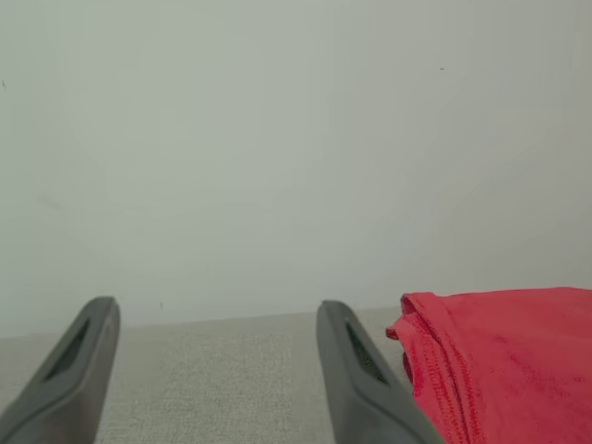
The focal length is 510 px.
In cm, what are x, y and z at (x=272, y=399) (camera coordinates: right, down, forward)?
(-1.6, 11.9, 33.5)

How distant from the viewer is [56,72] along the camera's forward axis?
0.588 meters

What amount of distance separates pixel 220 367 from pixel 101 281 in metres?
0.371

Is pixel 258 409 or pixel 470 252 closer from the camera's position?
pixel 258 409

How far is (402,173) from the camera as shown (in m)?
0.658

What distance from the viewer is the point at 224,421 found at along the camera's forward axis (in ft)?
1.033

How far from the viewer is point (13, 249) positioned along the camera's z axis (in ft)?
2.149

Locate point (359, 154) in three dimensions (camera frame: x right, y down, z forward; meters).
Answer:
(0.076, -0.081, 0.647)

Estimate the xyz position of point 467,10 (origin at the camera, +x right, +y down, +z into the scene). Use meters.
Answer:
(0.188, -0.234, 0.604)

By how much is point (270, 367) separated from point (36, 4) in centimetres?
49.8

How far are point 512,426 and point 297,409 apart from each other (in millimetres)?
136

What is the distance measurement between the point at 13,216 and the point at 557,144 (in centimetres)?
69.6

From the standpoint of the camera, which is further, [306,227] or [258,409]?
[306,227]

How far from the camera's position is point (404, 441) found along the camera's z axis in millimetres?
80

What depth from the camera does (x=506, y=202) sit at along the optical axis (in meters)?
0.681

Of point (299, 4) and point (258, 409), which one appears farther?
point (299, 4)

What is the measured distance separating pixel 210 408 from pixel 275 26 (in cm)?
43.9

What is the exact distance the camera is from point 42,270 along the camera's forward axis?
2.191ft

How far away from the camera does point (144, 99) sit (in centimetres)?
60.6

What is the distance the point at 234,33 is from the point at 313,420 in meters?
0.448

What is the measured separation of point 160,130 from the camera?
61.8 centimetres
